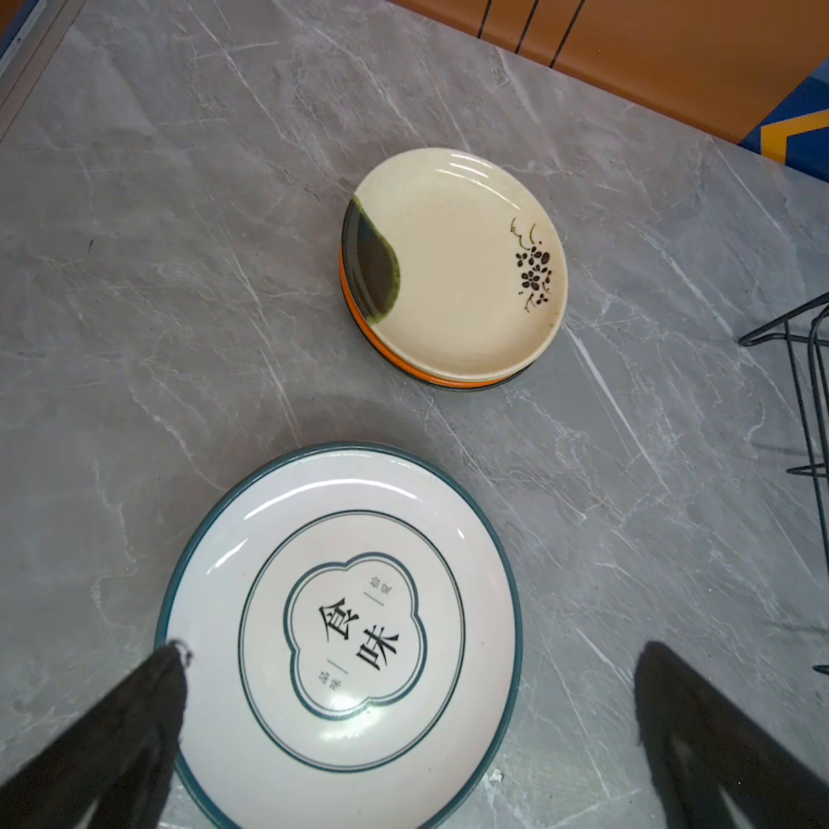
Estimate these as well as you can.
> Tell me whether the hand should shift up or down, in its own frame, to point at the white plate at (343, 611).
down
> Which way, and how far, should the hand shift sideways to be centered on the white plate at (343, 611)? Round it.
3 centimetres to the left
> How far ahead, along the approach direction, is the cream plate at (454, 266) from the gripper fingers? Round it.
26 centimetres
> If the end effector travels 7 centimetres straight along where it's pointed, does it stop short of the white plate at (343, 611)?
yes
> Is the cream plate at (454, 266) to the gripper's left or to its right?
right
